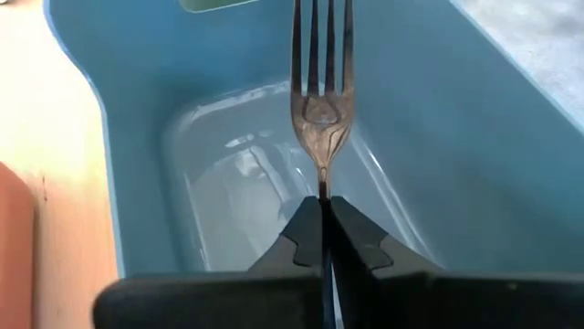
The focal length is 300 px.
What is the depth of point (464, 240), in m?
0.179
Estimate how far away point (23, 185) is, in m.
0.205
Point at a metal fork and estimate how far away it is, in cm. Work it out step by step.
Position in the image: (321, 111)
Edges: (291, 100), (352, 100)
Apparent span = 352 - 291 = 61 px
Physical span ≈ 2.1 cm
Distance = focal length × physical span / apparent span = 300 × 2.1 / 61 = 10.3 cm
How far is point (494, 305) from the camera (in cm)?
3.5
